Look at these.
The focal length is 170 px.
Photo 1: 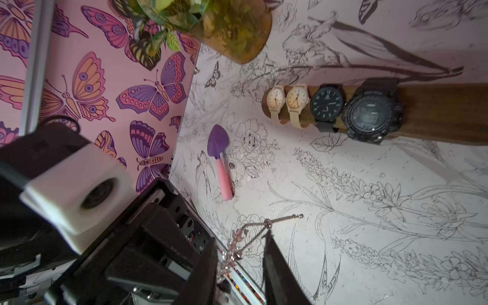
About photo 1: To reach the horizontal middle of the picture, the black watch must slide left.
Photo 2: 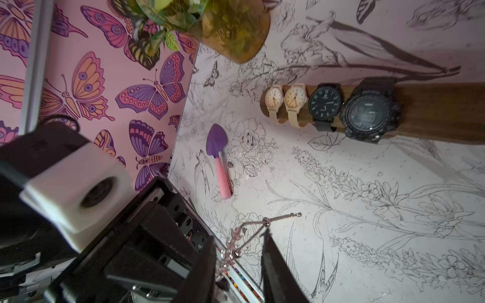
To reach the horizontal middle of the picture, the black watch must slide left.
